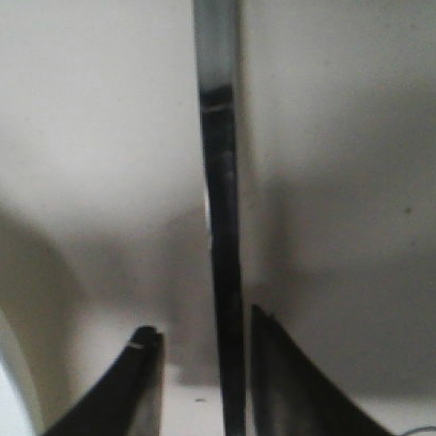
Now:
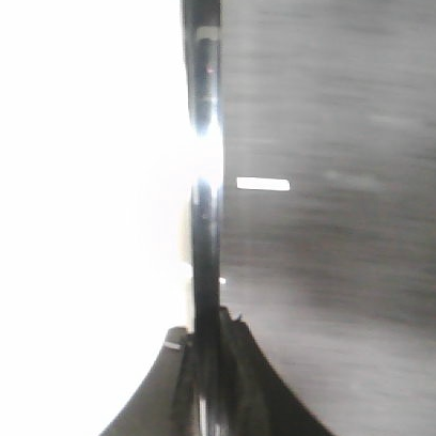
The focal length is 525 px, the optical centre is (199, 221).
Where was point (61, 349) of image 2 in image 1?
out of view
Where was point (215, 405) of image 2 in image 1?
on the gripper
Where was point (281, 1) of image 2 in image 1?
out of view
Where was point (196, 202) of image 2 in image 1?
moved
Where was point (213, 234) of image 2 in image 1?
moved
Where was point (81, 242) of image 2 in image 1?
out of view
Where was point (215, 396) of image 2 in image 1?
on the gripper
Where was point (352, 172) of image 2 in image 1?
out of view
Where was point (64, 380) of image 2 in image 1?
out of view
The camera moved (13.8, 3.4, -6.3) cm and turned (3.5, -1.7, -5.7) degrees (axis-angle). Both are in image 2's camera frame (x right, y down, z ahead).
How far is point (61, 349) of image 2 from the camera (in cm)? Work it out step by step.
Match in image 1: out of view, so can't triangulate
Estimated depth ≈ 18.9 cm
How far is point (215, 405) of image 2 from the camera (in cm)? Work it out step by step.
Match in image 1: it moves with the camera, so can't triangulate
Estimated depth ≈ 9.5 cm
